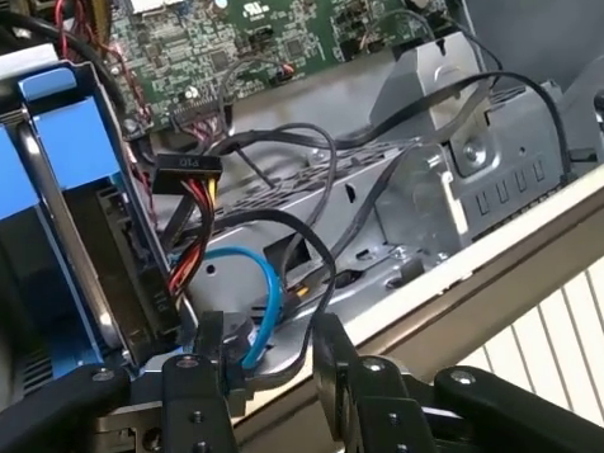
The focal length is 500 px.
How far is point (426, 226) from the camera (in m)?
0.245
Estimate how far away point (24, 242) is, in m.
0.300
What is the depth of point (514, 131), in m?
0.327
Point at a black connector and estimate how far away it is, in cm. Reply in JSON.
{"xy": [175, 169], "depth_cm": 17.3}
